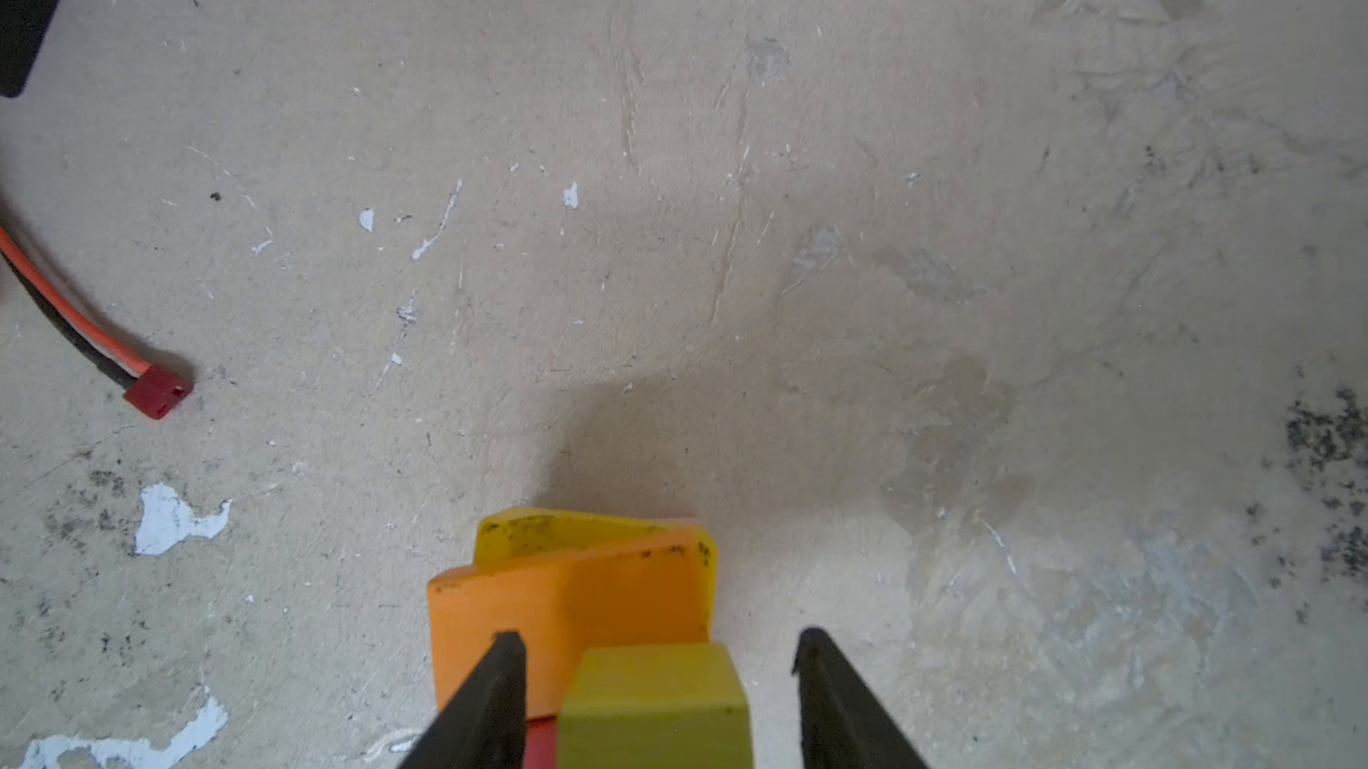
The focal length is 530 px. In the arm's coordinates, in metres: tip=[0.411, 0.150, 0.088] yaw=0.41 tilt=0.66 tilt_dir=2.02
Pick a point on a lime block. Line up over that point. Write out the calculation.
Lime block: pixel (653, 734)
Spot straight below the gripper: (652, 664)
Error right in the image ≈ 0.001 m
Error up in the image ≈ -0.004 m
Image right, in the arm's axes = (cos(yaw), sin(yaw)) = (cos(0.41), sin(0.41)) = (0.917, 0.399)
Image up, in the arm's axes = (-sin(yaw), cos(yaw)) = (-0.399, 0.917)
Move = error right * image right + error up * image up = 0.001 * (0.917, 0.399) + (-0.004) * (-0.399, 0.917) = (0.003, -0.003) m
Target = tip + move = (0.411, 0.150) + (0.003, -0.003) = (0.414, 0.147) m
Distance to move = sqrt(0.003^2 + (-0.003)^2) = 0.004 m
Lined up before the move (within 0.02 m)? 0.004 < 0.02, so yes
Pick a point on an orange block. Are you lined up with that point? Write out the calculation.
Orange block: pixel (566, 610)
Spot straight below the gripper: (652, 664)
Error right in the image ≈ -0.019 m
Error up in the image ≈ 0.005 m
Image right, in the arm's axes = (cos(yaw), sin(yaw)) = (cos(0.41), sin(0.41)) = (0.917, 0.399)
Image up, in the arm's axes = (-sin(yaw), cos(yaw)) = (-0.399, 0.917)
Move = error right * image right + error up * image up = -0.019 * (0.917, 0.399) + 0.005 * (-0.399, 0.917) = (-0.019, -0.003) m
Target = tip + move = (0.411, 0.150) + (-0.019, -0.003) = (0.392, 0.147) m
Distance to move = sqrt((-0.019)^2 + (-0.003)^2) = 0.019 m
Lined up (within 0.02 m)? 0.019 < 0.02, so yes
